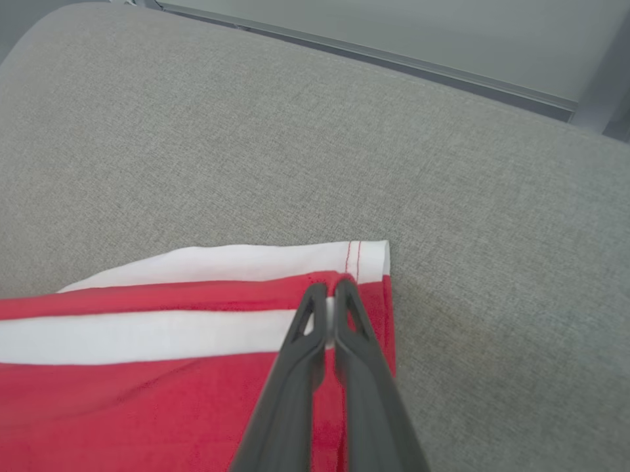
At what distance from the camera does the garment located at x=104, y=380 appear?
16.5 cm from the camera.
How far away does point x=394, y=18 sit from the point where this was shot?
It's 48.5 cm away.
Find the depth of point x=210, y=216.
I'd estimate 20.1 cm.
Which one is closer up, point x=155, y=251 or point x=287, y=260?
Point x=287, y=260 is nearer the lens.
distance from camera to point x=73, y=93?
Maybe 28.5 cm.
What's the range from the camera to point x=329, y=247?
Its depth is about 16.3 cm.
